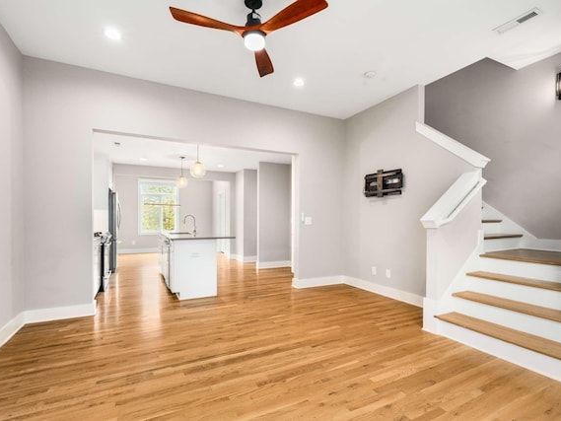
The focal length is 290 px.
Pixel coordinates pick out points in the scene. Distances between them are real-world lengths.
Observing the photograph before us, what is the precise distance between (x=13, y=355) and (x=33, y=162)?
2069 mm

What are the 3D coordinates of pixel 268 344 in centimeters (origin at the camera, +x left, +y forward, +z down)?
(11, 278, 127)

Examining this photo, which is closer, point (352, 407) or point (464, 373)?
point (352, 407)

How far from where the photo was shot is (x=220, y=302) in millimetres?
4265

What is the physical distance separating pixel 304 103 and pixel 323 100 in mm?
325

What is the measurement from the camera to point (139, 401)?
6.31 ft

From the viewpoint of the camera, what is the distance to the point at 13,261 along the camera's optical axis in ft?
10.2

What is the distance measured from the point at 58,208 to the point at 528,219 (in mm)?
6216

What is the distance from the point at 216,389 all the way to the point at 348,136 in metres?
4.58

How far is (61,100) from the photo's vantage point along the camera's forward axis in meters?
3.59

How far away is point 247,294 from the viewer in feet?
15.4

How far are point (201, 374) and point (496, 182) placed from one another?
4875 mm

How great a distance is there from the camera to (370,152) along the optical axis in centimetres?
488

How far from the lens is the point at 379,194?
4.59 m

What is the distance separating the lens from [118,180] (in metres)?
10.1

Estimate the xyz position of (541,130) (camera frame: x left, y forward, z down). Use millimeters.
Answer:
(-3581, 3887, -1094)

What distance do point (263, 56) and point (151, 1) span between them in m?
1.03

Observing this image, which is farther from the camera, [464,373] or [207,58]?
[207,58]

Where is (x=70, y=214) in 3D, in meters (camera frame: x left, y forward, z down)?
(2.52, 3.62, 0.05)

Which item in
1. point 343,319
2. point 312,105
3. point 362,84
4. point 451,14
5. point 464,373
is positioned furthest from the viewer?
point 312,105

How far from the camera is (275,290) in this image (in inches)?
196

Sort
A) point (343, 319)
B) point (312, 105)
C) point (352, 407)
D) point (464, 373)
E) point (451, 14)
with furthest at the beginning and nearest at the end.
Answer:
point (312, 105), point (343, 319), point (451, 14), point (464, 373), point (352, 407)
